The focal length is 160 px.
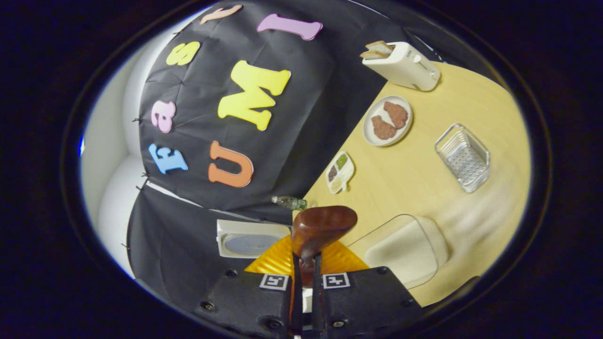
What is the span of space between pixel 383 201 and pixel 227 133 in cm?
79.3

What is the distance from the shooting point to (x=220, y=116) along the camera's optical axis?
665 mm

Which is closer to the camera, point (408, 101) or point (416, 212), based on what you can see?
point (416, 212)

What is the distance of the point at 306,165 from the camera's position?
863 mm

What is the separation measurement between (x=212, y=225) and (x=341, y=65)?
4.596ft

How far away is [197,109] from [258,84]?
0.386 m

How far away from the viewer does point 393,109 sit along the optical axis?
39.5 cm

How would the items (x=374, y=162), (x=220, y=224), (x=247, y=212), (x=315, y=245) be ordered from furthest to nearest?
(x=247, y=212) → (x=374, y=162) → (x=220, y=224) → (x=315, y=245)

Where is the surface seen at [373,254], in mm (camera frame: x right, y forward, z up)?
(182, 310, -239)

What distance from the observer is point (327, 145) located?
0.796 m

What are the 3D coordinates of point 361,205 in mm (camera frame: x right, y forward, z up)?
(182, 447, -120)

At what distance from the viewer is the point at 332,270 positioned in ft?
0.255

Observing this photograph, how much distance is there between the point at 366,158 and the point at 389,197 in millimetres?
193

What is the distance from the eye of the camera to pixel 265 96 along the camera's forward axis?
0.630 m

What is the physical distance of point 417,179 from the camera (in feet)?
0.945

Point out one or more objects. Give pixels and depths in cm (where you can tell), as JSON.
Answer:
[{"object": "bench", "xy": [414, 183], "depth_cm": 29.2}, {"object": "dark-brown wooden spoon", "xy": [322, 226], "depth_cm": 6.7}, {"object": "wire chopstick holder", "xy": [464, 157]}]

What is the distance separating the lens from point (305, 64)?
0.524 metres

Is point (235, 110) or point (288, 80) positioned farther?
point (235, 110)
